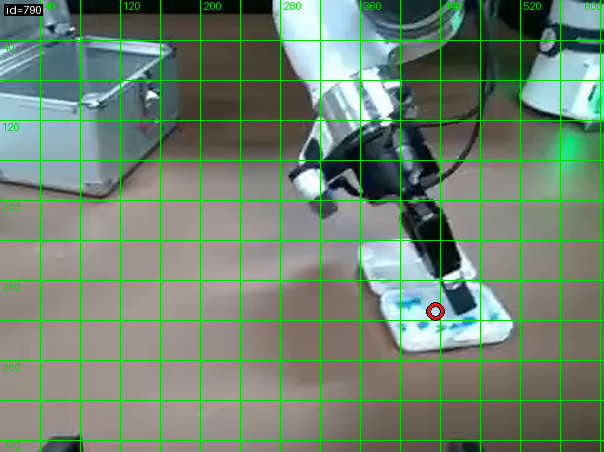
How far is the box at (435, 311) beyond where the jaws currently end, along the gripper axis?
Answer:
40.9 cm
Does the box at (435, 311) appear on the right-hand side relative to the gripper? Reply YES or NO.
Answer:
YES
